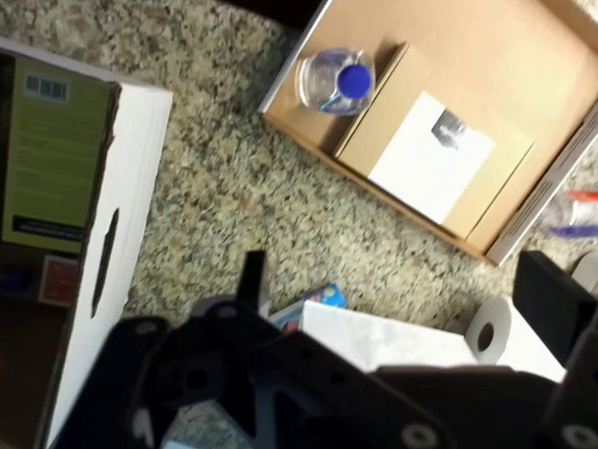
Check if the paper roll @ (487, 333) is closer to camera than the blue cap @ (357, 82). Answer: nope
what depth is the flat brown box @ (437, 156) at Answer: ~0.607m
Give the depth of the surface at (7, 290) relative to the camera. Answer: ~0.579m
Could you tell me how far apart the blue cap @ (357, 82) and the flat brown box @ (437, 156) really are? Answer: ~0.240m
